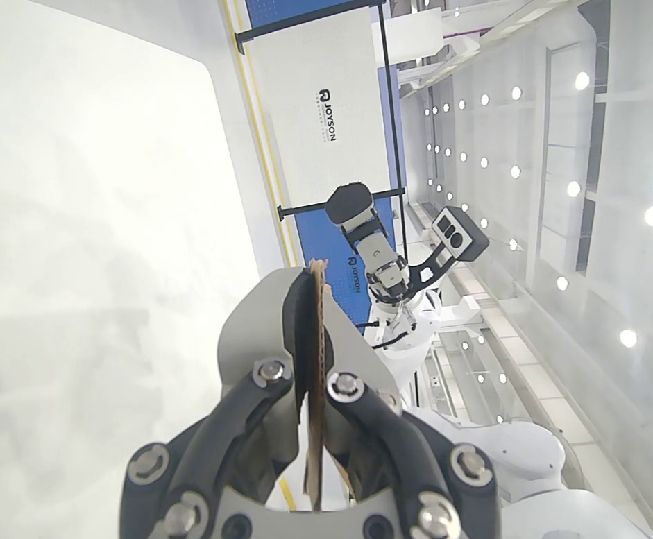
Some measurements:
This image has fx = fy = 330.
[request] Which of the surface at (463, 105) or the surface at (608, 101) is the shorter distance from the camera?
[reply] the surface at (608, 101)
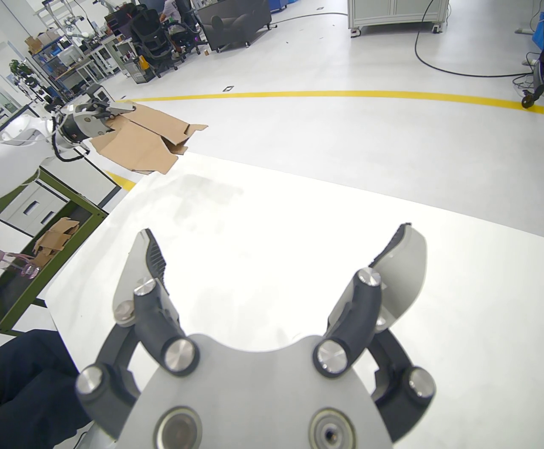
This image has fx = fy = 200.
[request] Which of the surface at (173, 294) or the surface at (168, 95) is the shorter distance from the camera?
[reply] the surface at (173, 294)
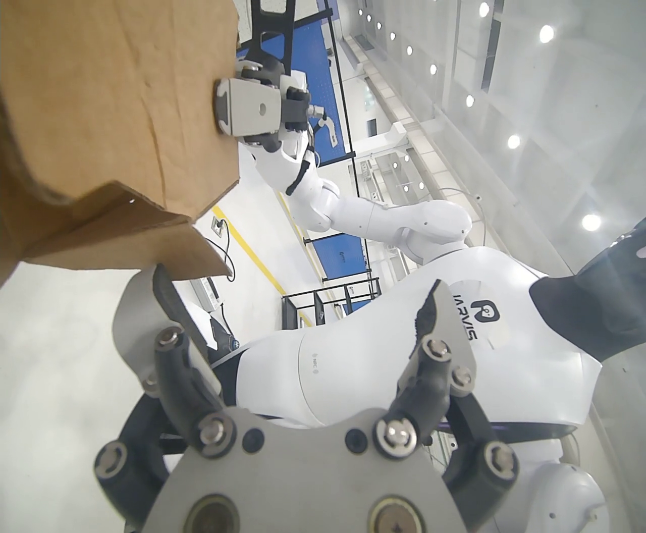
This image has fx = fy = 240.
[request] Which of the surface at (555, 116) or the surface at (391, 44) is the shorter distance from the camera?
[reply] the surface at (555, 116)
